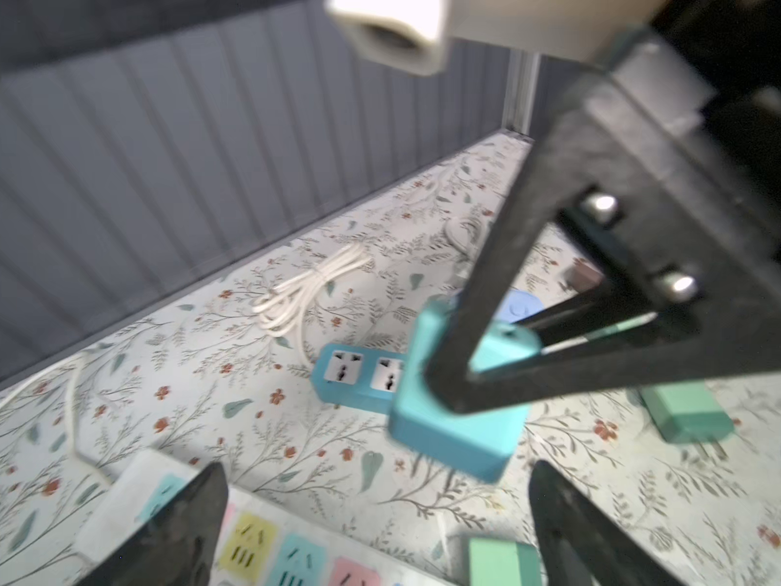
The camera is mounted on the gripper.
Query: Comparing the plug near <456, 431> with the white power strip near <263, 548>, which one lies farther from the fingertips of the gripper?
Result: the white power strip
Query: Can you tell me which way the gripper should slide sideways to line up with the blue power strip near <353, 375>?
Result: left
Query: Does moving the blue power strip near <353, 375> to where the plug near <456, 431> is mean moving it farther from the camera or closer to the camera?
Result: closer
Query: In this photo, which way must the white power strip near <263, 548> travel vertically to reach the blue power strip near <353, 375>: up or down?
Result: up
